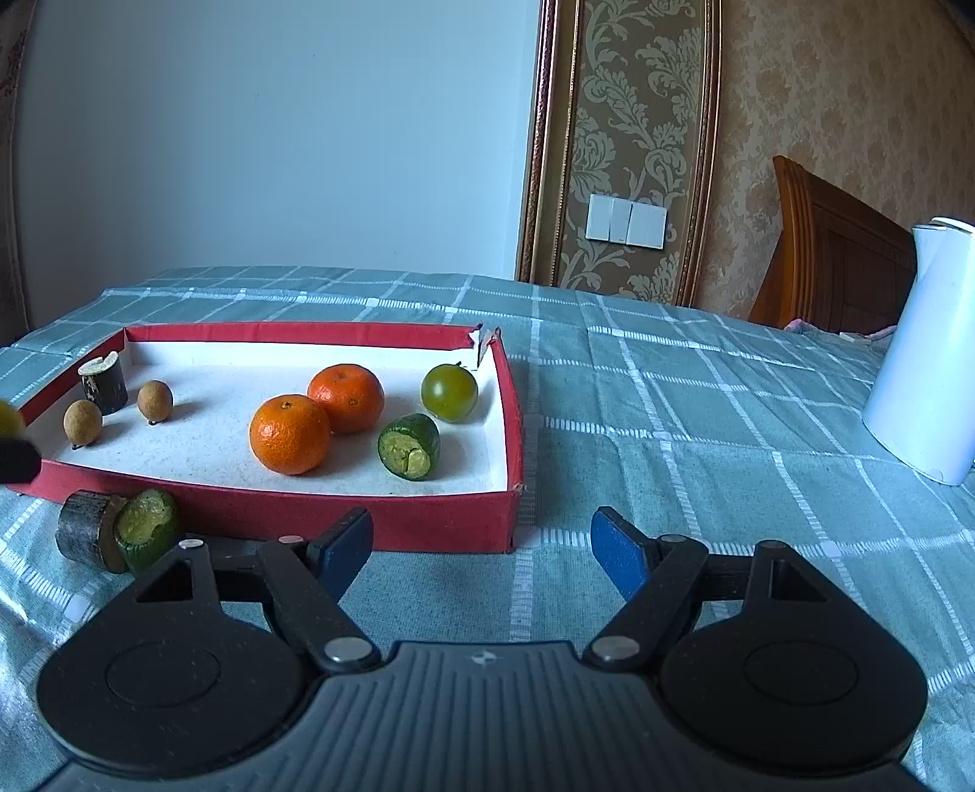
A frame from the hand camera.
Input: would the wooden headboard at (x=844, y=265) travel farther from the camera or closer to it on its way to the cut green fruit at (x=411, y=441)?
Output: closer
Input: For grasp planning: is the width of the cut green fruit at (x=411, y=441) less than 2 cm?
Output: nope
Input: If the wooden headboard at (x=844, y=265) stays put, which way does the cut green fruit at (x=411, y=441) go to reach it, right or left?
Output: right
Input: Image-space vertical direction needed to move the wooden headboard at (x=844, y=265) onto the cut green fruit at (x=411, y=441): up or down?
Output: down
